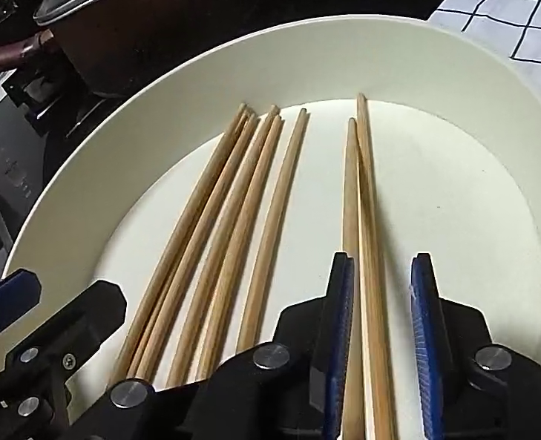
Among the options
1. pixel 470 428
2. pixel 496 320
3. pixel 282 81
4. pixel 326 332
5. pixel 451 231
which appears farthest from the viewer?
pixel 282 81

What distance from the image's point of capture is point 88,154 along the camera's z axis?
283mm

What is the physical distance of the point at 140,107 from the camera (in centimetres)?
29.2

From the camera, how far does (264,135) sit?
0.290 m

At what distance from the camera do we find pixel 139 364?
0.220 meters

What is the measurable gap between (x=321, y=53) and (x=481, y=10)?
15.7 centimetres

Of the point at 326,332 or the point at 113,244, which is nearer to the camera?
the point at 326,332

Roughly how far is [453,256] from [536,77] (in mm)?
162

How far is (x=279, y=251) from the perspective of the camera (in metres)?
0.234

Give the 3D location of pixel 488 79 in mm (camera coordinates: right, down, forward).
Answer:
(97, -63, 182)

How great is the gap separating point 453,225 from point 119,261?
20.3 centimetres

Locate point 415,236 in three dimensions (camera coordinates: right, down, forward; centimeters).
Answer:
(6.7, 0.8, 20.4)

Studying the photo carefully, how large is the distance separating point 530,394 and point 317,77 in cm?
24.7

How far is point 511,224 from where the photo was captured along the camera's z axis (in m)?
0.183

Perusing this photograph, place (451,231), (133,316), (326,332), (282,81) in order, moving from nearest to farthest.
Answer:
(326,332), (451,231), (133,316), (282,81)

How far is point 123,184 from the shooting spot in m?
0.304

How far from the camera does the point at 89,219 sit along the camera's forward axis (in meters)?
0.289

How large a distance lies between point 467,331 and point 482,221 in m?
0.120

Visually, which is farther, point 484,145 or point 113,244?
point 113,244

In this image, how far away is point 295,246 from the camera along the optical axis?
0.231m

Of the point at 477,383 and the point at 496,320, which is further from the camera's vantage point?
the point at 496,320

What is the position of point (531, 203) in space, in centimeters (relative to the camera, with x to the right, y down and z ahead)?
(11.5, -0.5, 17.9)

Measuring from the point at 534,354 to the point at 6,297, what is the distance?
22.6 centimetres
